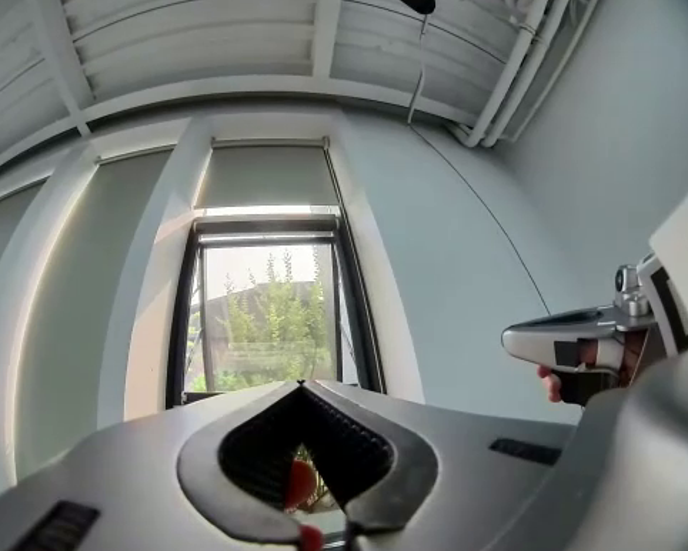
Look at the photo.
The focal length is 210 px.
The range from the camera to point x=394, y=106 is 138.5cm.
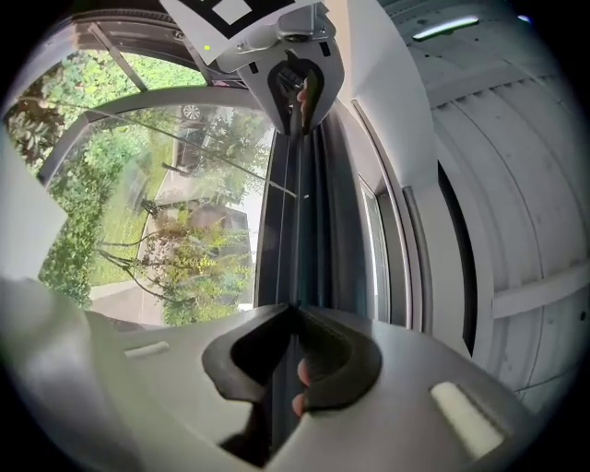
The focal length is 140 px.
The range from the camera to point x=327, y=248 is 13.1cm.
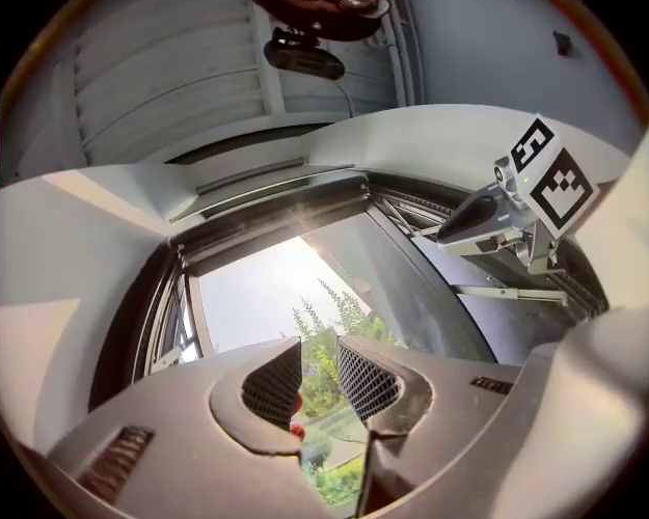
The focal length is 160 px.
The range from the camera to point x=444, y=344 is 36.9cm.
